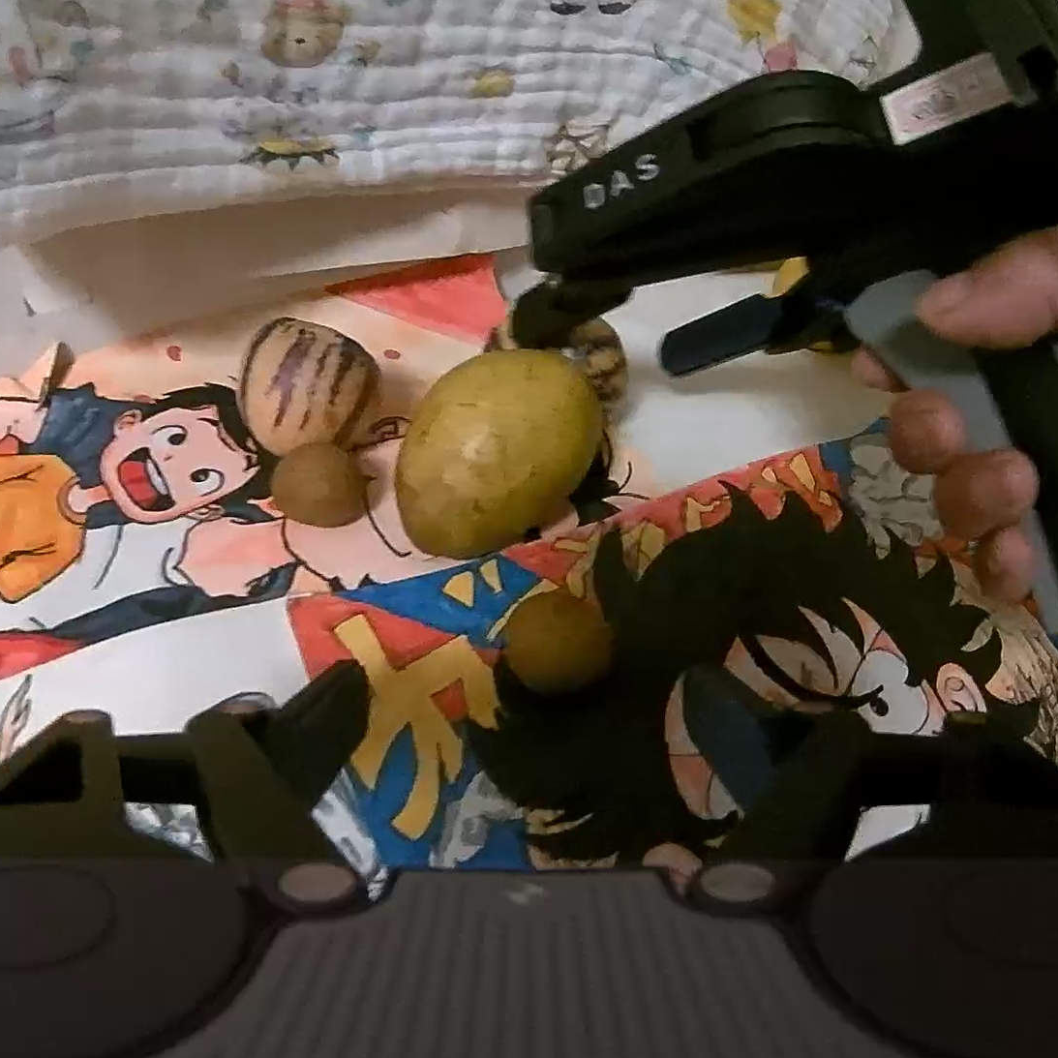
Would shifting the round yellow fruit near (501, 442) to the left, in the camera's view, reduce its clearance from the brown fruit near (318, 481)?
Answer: yes
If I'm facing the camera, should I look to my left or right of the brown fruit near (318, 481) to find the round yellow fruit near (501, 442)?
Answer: left
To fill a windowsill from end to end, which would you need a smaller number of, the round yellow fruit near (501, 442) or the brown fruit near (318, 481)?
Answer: the round yellow fruit
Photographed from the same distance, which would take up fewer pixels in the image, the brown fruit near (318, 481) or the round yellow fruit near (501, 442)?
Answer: the brown fruit
